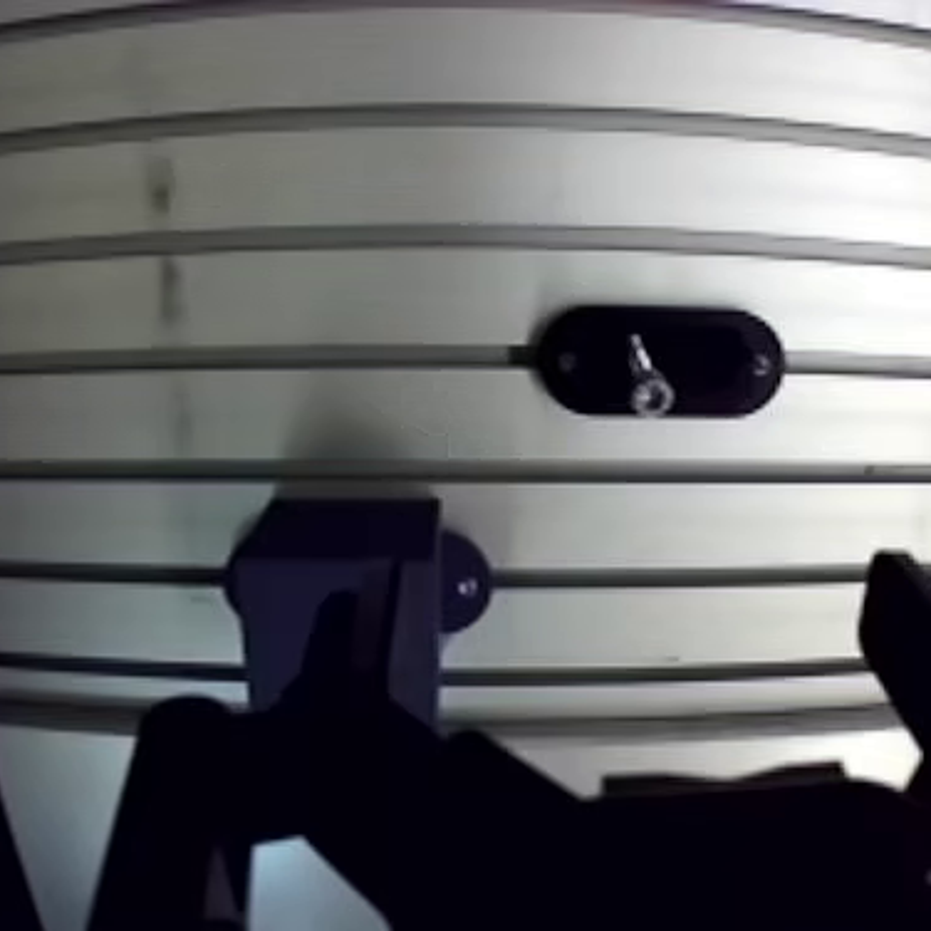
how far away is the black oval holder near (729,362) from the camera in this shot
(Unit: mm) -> 382 millimetres
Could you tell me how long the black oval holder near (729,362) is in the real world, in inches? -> 4.3 inches
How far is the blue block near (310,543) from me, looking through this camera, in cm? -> 36.0 centimetres
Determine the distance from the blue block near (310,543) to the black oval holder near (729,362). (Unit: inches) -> 7.2 inches
